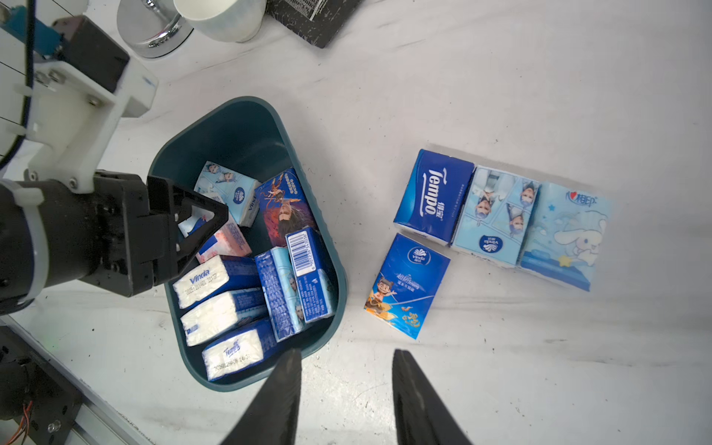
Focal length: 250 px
1. Guess how far the table at (500, 96) is from the lens.
a: 26.0cm
b: 45.7cm
c: 14.8cm
d: 8.4cm
a
2. Guess how far the storage box at (239, 134) is from the lens.
a: 140.2cm
b: 29.3cm
c: 306.6cm
d: 64.1cm
b
3. Guess how far the spot at (299, 98) is from the lens.
a: 16.3cm
b: 61.6cm
c: 31.7cm
c
4. Guess how far the spot at (553, 36) is from the lens.
a: 25.9cm
b: 9.1cm
c: 15.4cm
d: 43.7cm
a
5. Guess how far the spot at (555, 206) is from the lens.
a: 20.5cm
b: 10.1cm
a
6. Guess how far the spot at (234, 241) is from the lens.
a: 13.1cm
b: 18.5cm
c: 37.2cm
d: 26.2cm
d
